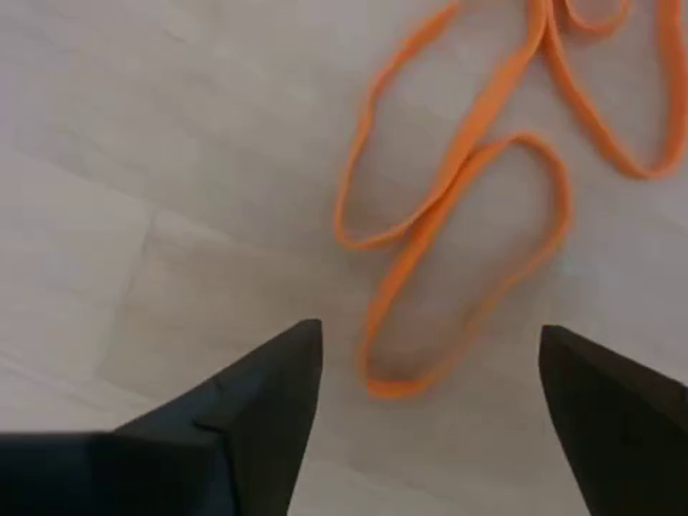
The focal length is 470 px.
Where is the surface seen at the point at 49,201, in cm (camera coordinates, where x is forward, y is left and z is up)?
(12.1, 7.2, 1.4)

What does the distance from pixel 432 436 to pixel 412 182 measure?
0.068 meters

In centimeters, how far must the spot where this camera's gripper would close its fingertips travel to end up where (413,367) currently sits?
1.7

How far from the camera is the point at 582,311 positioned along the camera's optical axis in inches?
4.61

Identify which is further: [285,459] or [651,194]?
[651,194]

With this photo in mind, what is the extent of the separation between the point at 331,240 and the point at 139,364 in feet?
0.194

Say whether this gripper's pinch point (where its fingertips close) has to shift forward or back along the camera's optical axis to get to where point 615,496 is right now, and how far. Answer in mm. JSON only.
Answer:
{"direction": "back", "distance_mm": 35}

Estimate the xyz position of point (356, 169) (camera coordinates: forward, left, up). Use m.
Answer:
(0.116, -0.003, 0.022)

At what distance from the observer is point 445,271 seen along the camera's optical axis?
0.118m

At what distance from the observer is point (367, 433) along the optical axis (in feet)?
0.406

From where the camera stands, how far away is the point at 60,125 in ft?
0.390

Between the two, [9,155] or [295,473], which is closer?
[295,473]

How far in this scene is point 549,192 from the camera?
0.372 ft

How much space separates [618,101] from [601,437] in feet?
0.270

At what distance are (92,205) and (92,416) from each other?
0.179 ft

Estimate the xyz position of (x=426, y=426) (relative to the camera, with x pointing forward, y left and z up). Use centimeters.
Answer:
(12.3, -2.2, -4.5)

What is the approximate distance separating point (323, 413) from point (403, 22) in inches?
3.98

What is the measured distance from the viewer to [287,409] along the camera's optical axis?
8.1 cm

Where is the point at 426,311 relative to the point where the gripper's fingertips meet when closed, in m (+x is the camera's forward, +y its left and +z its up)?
(0.012, 0.000, 0.005)

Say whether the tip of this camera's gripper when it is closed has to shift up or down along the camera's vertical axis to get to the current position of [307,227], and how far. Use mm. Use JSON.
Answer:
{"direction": "up", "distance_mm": 27}

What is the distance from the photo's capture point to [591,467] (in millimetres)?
80

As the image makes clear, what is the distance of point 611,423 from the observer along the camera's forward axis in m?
0.074

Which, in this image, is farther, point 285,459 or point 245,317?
point 245,317

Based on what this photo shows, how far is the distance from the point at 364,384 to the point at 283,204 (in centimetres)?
5.1

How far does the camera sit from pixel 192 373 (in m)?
0.124
